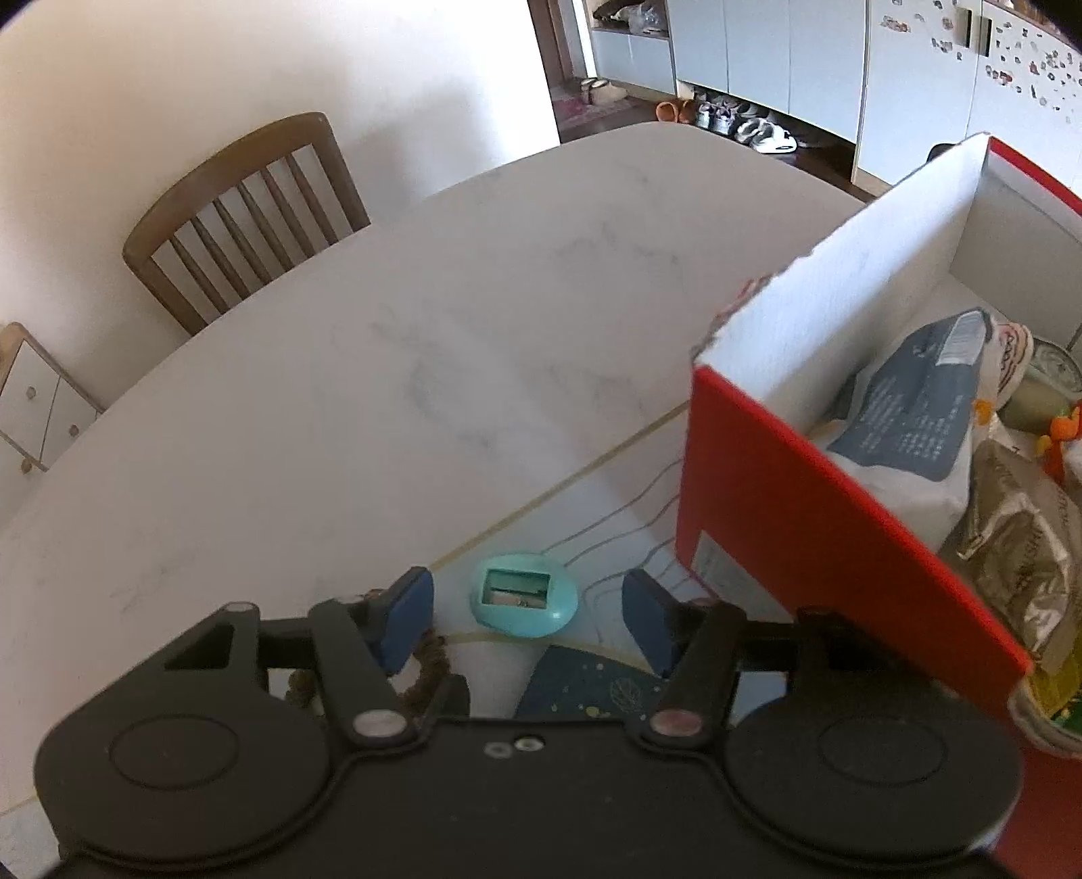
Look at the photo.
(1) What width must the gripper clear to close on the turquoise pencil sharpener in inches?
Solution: ~1.5 in.
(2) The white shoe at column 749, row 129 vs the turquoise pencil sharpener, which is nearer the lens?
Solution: The turquoise pencil sharpener.
